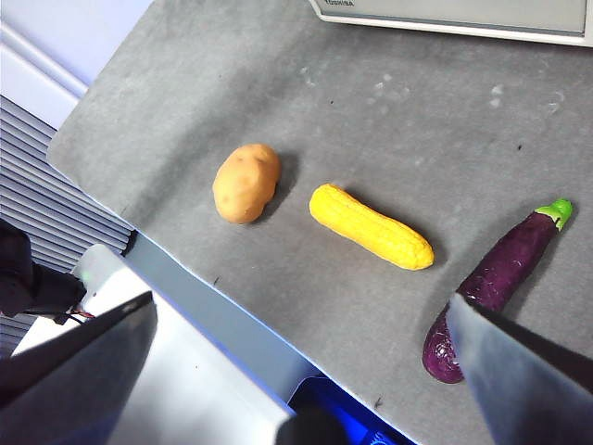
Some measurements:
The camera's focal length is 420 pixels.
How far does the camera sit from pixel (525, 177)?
350 mm.

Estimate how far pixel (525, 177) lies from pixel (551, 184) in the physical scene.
20 mm.

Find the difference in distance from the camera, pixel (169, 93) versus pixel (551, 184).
322 mm.

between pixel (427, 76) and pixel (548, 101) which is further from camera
Pixel (427, 76).

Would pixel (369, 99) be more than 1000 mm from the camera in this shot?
No.

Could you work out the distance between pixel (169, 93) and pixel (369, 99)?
352 mm.

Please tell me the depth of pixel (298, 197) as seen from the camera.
455 mm.

